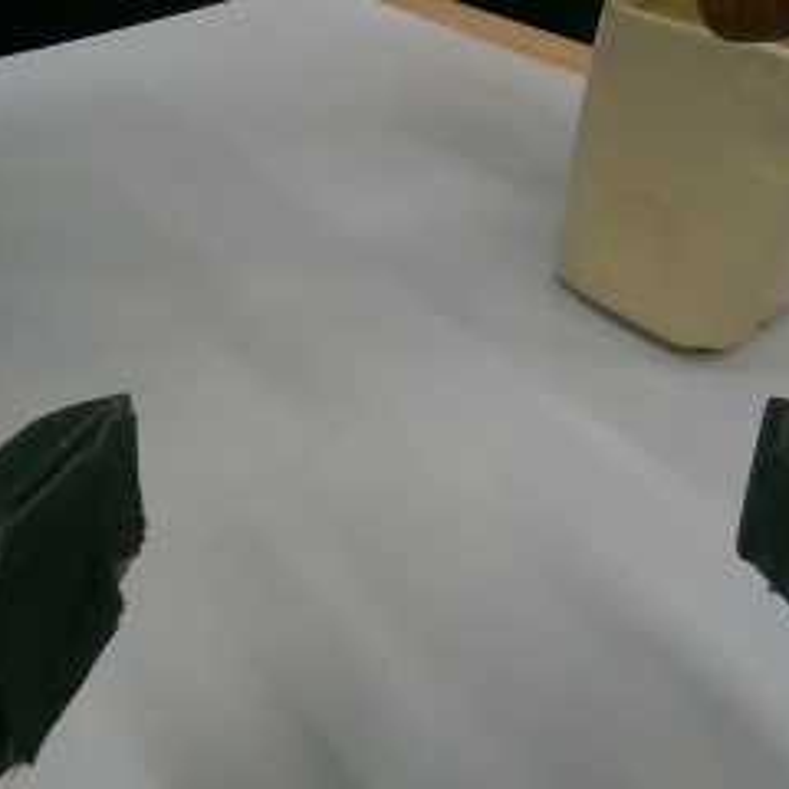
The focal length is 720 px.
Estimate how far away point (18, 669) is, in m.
0.066
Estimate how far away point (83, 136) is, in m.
0.404
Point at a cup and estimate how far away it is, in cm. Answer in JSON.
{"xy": [728, 129], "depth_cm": 20.7}
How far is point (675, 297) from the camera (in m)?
0.248
